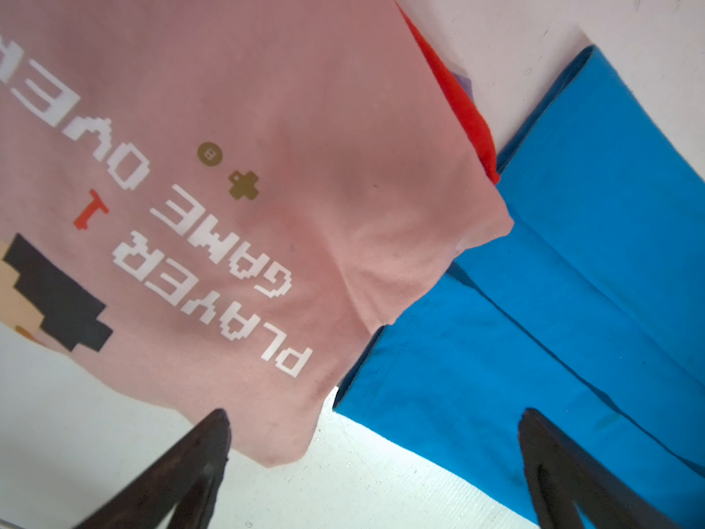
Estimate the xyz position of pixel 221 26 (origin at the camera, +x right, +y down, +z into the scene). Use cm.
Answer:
(-4.1, -7.0, 9.6)

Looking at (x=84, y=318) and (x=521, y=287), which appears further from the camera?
(x=521, y=287)

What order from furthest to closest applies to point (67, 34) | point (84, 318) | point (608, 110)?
point (608, 110), point (84, 318), point (67, 34)

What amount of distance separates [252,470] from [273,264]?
0.575ft

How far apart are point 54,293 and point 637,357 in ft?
1.103

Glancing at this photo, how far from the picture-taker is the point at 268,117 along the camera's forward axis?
0.107m

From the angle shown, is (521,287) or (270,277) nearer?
(270,277)

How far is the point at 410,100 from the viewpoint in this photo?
120mm

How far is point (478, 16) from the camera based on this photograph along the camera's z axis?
162 mm

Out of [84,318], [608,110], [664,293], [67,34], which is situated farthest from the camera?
[664,293]

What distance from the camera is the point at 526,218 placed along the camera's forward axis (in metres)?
0.182

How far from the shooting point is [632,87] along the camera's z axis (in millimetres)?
171

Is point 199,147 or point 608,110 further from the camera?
point 608,110

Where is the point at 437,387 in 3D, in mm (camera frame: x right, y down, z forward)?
(61, 81, 206)

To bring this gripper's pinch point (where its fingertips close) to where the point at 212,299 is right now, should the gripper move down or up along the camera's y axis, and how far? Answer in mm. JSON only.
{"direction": "up", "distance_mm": 37}

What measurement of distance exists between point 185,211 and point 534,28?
0.677 feet

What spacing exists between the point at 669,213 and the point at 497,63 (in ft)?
0.500

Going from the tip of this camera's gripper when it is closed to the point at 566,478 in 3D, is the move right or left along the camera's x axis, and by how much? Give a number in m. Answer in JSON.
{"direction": "right", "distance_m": 0.046}

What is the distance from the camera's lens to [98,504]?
223mm

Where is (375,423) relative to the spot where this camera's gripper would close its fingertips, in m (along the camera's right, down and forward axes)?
(0.010, 0.051, 0.106)

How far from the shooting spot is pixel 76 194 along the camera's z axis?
0.102 meters

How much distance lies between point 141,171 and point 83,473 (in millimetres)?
228

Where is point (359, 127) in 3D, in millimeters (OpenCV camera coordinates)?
(3, -52, 119)

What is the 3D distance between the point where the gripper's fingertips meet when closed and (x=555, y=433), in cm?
5.2

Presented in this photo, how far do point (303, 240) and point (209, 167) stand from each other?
0.042m

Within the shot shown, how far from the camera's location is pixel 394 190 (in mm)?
132

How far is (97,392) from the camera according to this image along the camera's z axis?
205 millimetres
